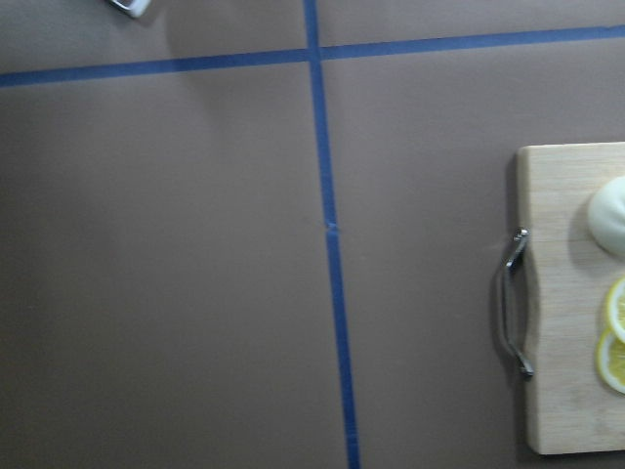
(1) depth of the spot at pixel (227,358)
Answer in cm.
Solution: Estimated at 35.9 cm.
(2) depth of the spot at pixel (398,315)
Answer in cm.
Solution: Estimated at 36.0 cm.
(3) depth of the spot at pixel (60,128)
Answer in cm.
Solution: Estimated at 35.1 cm.
